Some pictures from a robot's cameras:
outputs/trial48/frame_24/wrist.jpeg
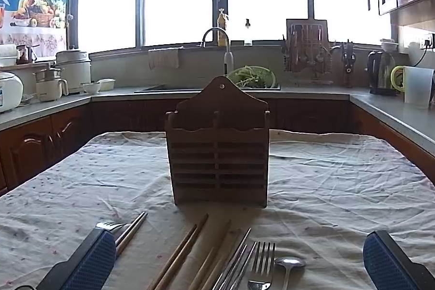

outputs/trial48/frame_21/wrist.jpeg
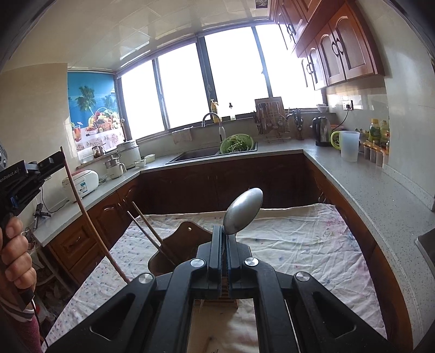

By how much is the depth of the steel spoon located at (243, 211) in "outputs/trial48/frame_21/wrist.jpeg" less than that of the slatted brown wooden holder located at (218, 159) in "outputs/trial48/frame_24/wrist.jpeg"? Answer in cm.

31.2 cm

